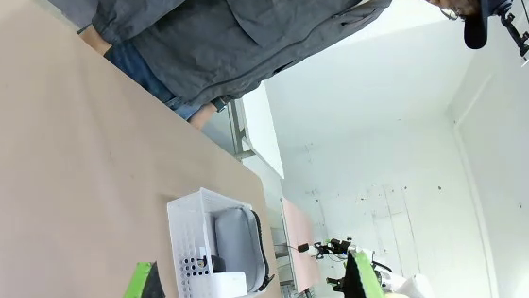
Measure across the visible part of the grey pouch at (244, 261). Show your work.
True span ~ 18.4 cm
Endpoints: (231, 208), (252, 291)
Span in the image = sqrt((252 - 231)**2 + (291 - 208)**2) = 86 px
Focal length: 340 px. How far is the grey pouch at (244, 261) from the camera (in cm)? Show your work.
Distance = focal length * true span / span in the image = 340 * 18.4 / 86 = 72.7 cm
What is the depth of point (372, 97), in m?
3.235
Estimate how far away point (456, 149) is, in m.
3.239
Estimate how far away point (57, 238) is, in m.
0.347
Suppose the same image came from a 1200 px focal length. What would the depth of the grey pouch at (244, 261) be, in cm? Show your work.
Distance = focal length * true span / span in the image = 1200 * 18.4 / 86 = 256.7 cm
